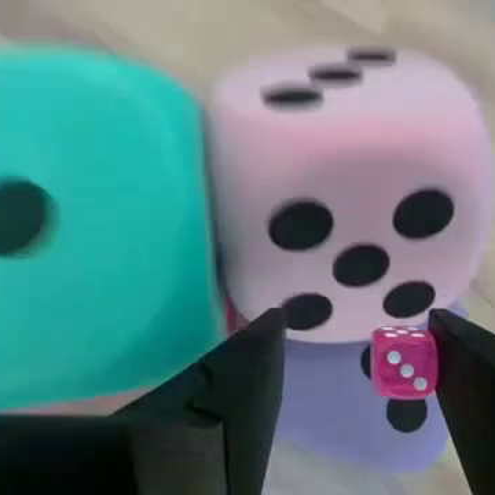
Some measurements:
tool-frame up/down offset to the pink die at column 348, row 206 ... Up 2.6cm
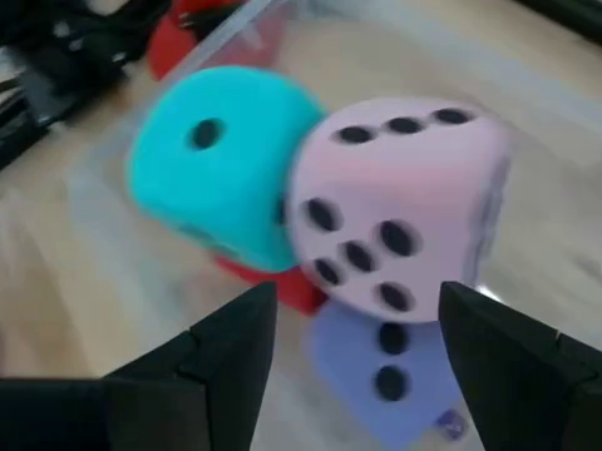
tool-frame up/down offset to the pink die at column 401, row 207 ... Up 1.1cm
